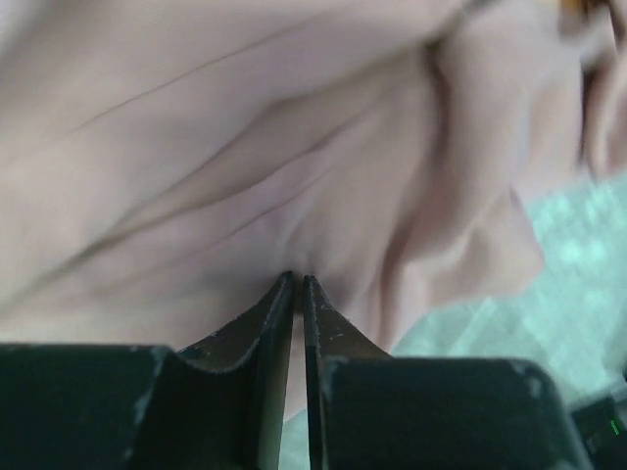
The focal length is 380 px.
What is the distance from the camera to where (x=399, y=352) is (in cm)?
20.4

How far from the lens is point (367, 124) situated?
0.464 feet

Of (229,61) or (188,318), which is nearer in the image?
(229,61)

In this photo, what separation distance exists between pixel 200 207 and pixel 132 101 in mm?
37

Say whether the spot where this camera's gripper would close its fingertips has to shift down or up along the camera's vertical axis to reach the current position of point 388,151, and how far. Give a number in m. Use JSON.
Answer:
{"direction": "up", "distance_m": 0.051}

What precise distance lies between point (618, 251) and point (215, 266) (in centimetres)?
27.9

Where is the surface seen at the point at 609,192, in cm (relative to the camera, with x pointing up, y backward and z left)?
(2.7, -22.6, -17.8)

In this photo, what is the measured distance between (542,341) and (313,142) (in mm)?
240

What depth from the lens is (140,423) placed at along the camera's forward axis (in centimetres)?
3.0

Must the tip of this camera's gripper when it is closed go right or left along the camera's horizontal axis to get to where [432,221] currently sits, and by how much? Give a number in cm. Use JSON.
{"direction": "right", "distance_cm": 5.7}

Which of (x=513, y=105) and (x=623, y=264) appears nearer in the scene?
(x=513, y=105)

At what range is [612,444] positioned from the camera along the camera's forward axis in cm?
36.1

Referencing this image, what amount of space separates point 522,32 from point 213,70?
0.12 meters

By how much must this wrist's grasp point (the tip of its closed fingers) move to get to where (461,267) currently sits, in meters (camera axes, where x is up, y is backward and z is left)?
(0.004, -0.029, -0.076)

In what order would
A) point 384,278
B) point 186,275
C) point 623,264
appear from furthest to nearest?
point 623,264 > point 384,278 > point 186,275

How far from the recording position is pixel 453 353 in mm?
229

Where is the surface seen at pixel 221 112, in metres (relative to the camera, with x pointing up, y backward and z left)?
(0.038, -0.115, 0.027)

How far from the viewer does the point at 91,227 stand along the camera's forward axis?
0.363ft

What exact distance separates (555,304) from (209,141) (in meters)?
0.25

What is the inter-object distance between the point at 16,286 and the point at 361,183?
116 mm

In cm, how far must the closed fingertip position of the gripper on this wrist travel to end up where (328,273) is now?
1.5

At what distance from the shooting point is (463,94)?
14.4 centimetres

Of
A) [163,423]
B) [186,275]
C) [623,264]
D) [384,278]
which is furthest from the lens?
[623,264]

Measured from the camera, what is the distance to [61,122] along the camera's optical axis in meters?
0.10

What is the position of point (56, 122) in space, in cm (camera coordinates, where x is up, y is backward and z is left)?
(3.0, -9.9, 6.7)

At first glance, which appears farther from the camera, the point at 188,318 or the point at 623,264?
the point at 623,264

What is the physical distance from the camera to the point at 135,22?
0.314 feet
